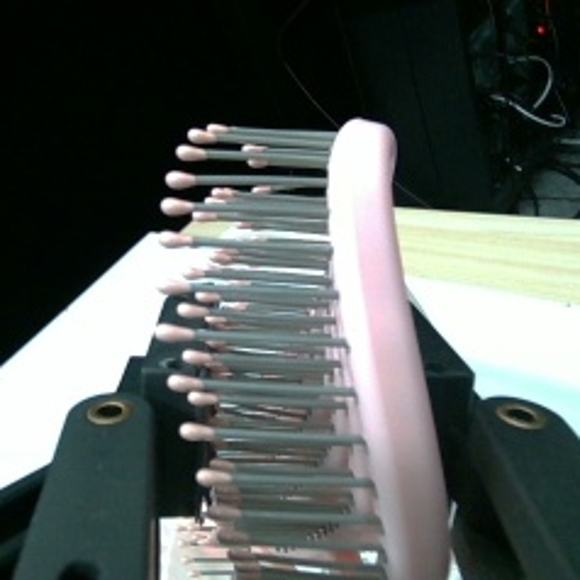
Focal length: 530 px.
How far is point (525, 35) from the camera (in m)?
1.324
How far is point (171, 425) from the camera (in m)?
0.080
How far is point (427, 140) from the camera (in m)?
1.238
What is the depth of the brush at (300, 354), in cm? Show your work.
Physical size ≈ 3.3 cm
Edge pixels: (192, 368), (415, 340)
Size in pixels = √((415 − 192)² + (368 − 340)²) = 225 px
Depth = focal length × physical size ÷ size in pixels = 530 × 3.3 ÷ 225 = 7.8 cm
